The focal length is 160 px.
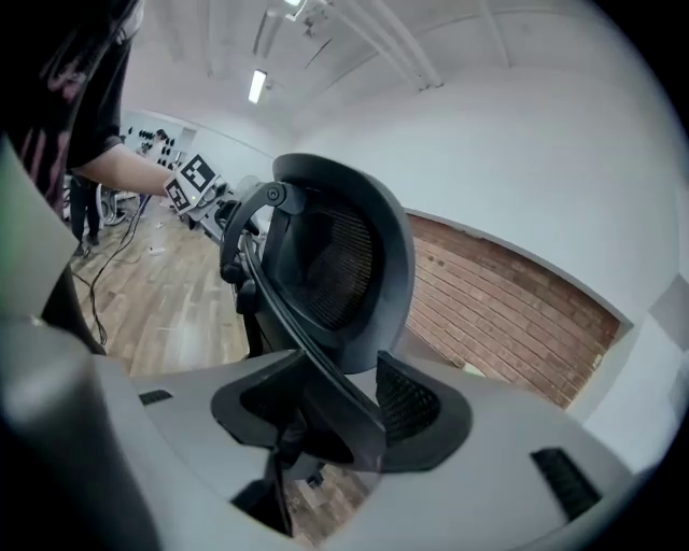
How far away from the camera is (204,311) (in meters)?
1.128

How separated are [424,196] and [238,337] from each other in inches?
66.90

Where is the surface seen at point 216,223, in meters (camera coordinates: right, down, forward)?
(-0.244, -0.096, 0.257)

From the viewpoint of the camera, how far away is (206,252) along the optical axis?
6.439ft

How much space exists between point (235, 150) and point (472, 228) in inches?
185.23

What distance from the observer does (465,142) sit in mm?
738

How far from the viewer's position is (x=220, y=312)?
1.215 metres

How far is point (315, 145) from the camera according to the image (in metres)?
2.532

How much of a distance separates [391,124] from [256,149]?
354.8 cm

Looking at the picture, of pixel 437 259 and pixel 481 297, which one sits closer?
pixel 481 297

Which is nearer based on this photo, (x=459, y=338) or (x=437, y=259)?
(x=459, y=338)

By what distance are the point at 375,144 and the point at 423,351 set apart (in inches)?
71.95

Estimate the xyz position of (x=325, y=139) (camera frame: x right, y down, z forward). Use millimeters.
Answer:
(-325, -2271, 2283)

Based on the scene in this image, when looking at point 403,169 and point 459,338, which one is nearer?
point 459,338

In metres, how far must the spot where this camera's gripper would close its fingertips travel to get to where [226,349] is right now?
1.295

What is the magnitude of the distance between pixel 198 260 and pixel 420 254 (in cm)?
250.9

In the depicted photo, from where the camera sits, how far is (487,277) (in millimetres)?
722

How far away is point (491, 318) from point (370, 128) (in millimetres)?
2096

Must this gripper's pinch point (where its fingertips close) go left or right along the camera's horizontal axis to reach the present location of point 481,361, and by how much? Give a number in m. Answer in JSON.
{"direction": "right", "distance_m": 0.732}

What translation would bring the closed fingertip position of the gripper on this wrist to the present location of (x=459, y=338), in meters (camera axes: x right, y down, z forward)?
(0.647, 0.310, 0.663)

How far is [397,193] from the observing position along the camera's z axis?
1.111m

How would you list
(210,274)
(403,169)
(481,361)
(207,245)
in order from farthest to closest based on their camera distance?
(207,245), (210,274), (403,169), (481,361)

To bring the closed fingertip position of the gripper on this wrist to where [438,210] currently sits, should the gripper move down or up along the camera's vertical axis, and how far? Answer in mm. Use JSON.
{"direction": "up", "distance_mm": 436}

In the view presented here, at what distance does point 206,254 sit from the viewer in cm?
191.6

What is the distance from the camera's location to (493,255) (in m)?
0.707

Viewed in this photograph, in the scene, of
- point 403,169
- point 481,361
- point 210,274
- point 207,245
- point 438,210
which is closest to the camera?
point 481,361

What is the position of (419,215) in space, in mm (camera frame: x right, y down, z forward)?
(506, -395, 1018)
